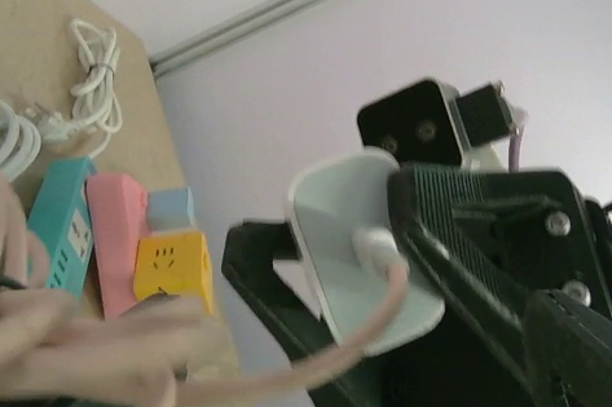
- What's the left-right separation from the fingertips to the yellow block at (174,270), in centimetres? Use signs: + is left.
= 15.7
- The teal block at (60,219) sits on which side of the fingers, left or right?
= left
- How far do the arm's fingertips sit from the pink block at (117,231), in centimetres?
= 40.0
